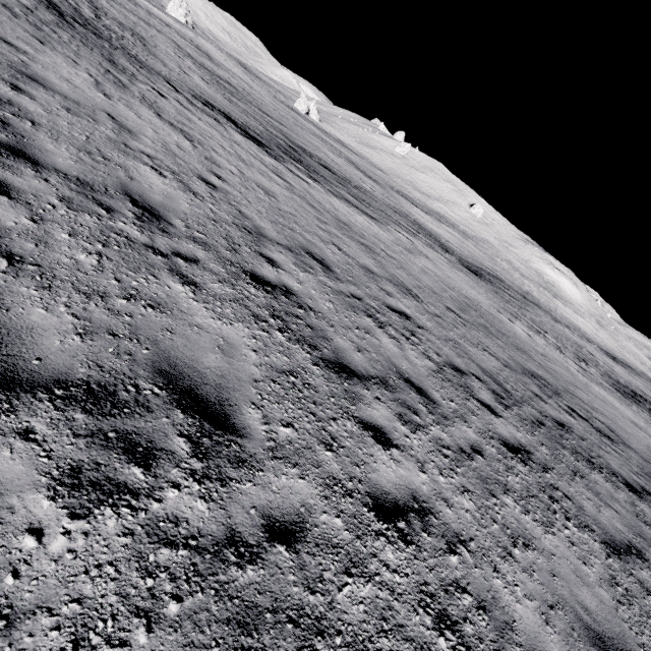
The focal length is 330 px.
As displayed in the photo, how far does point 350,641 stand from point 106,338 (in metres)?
3.38

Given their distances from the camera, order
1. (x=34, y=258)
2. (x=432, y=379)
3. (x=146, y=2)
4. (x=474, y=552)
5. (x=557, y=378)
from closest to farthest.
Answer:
1. (x=34, y=258)
2. (x=474, y=552)
3. (x=432, y=379)
4. (x=557, y=378)
5. (x=146, y=2)

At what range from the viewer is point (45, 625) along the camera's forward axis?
173cm

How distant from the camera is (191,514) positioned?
251 centimetres

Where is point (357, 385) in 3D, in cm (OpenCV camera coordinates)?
(50, 93, 511)

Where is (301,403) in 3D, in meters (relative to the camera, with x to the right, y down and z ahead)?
(-0.30, 0.98, 4.11)

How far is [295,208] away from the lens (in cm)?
1120

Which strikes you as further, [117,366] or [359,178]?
[359,178]

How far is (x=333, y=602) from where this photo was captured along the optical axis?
259 centimetres

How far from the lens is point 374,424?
4.60 m

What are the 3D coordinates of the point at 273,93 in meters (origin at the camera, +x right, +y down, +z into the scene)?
(-9.59, -42.55, 59.59)

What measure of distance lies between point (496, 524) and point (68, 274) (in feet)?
20.3

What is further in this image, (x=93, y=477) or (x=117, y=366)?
(x=117, y=366)

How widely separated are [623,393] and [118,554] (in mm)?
28692

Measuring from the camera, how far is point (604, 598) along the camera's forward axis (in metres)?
4.50

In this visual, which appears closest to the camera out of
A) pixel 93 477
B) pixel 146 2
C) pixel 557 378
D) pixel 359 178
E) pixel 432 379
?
pixel 93 477

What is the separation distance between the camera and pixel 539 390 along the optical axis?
10781 mm

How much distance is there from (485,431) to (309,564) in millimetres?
4876

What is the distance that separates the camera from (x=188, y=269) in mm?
4957

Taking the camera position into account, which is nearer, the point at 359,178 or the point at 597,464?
the point at 597,464

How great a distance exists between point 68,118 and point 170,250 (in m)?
4.41

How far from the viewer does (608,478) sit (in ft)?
26.6

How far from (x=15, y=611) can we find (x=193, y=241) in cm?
499
